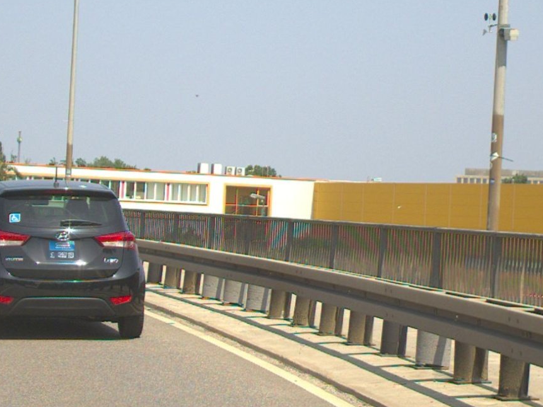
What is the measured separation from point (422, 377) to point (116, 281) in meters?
5.24

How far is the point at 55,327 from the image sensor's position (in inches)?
905

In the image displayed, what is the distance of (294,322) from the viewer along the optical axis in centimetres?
2287

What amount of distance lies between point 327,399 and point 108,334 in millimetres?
6361

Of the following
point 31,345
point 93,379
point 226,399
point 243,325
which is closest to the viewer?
point 226,399

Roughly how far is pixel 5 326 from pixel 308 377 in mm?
4562

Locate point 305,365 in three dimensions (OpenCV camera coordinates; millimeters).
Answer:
(291, 1376, 18406)

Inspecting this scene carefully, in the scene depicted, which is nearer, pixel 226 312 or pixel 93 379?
pixel 93 379

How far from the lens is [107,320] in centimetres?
2159

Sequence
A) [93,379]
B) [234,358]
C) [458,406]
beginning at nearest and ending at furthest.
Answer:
[458,406] < [93,379] < [234,358]

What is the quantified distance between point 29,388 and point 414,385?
2861mm

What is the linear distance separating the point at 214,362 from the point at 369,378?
2.73m

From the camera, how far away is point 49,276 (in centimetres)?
2061

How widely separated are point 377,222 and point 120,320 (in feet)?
34.3

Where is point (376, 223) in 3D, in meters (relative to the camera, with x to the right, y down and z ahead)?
(1.51, 0.28, 30.92)

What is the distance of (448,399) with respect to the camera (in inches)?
571

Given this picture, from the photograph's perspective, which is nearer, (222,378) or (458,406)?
(458,406)

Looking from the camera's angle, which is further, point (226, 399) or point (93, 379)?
point (93, 379)

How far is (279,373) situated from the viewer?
17.7m

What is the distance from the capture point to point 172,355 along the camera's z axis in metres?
19.6

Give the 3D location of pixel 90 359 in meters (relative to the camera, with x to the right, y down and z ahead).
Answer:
(-1.58, 1.35, 18.85)

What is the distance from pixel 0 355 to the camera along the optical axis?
19.4 metres

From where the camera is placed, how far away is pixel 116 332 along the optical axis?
2229 cm
